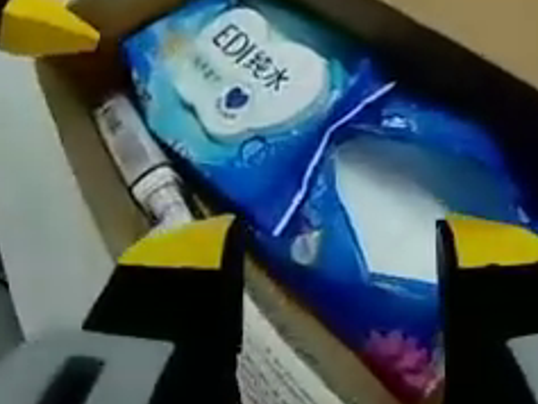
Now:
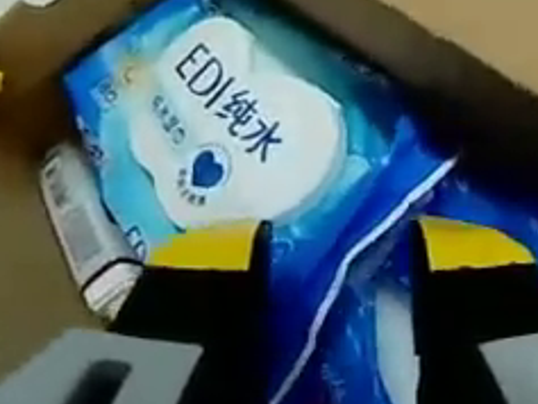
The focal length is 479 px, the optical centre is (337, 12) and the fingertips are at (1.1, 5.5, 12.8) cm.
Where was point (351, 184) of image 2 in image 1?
[331, 104]
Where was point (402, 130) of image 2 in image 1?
[363, 67]
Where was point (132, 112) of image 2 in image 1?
[176, 68]
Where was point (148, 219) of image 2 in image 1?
[188, 133]
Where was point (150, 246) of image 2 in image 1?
[191, 150]
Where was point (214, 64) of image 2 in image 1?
[242, 36]
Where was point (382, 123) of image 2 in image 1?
[352, 68]
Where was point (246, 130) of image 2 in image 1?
[264, 74]
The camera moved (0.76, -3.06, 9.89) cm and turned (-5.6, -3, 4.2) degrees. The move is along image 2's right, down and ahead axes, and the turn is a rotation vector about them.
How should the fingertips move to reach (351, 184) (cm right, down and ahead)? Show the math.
Match in image 1: (331, 104)
Lens distortion: small
Corrected for the turn = (331, 104) rotated by (5.6, 3, -4.2) degrees = (361, 56)
Parallax in y = 56 − 184 = -128 px
Pixels from centre = 56 − 12 = 44 px
Depth = (focal length × move down − pixels from centre × move ahead) ÷ parallax = (479 × (-3.06) − 44 × 9.89) ÷ (-128) = (-1465.74 − 435.16) ÷ (-128) = -1900.9 ÷ (-128) = 14.9 cm
Right of the camera ≈ 0.4 cm
Down from the camera ≈ 5.6 cm
Offset = (right, down, depth) − fingertips = (0.4, 5.6, 14.9) − (1.1, 5.5, 12.8) = (-0.7, 0.1, 2.1) cm
Would closing now pinch that exact spot? no
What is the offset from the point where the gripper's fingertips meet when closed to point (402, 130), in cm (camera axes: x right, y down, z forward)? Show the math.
Match in image 1: (363, 67)
Lens distortion: small
Corrected for the turn = (363, 67) rotated by (5.6, 3, -4.2) degrees = (390, 17)
Parallax in y = 17 − 130 = -113 px
Pixels from centre = 17 − 12 = 5 px
Depth = (focal length × move down − pixels from centre × move ahead) ÷ parallax = (479 × (-3.06) − 5 × 9.89) ÷ (-113) = (-1465.74 − 49.45) ÷ (-113) = -1515.19 ÷ (-113) = 13.4 cm
Right of the camera = (x − centre x) × depth ÷ focal length = (402 − 337) × 13.4 ÷ 479 = 1.8 cm
Down from the camera = (y − centre y) × depth ÷ focal length = (130 − 12) × 13.4 ÷ 479 = 3.3 cm
Offset = (right, down, depth) − fingertips = (1.8, 3.3, 13.4) − (1.1, 5.5, 12.8) = (0.7, -2.2, 0.6) cm
Would closing now pinch that exact spot? no
